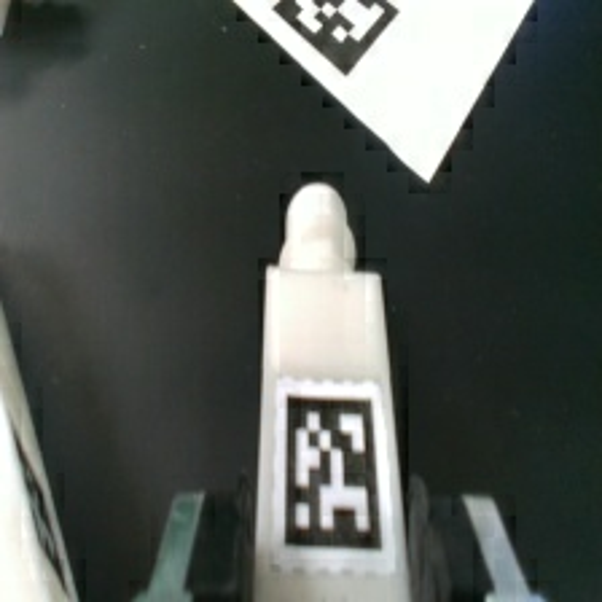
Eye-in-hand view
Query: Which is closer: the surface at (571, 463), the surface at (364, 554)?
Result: the surface at (364, 554)
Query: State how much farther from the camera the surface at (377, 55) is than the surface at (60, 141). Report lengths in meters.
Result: 0.037 meters
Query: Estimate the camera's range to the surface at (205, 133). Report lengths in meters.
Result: 0.176 meters
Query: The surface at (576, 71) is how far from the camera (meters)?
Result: 0.212 meters
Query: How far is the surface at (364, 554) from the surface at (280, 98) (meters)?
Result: 0.133 meters
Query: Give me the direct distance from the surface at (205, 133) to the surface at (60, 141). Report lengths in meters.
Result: 0.056 meters
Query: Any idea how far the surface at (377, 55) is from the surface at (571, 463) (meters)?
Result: 0.129 meters
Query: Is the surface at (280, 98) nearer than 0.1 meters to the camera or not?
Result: no
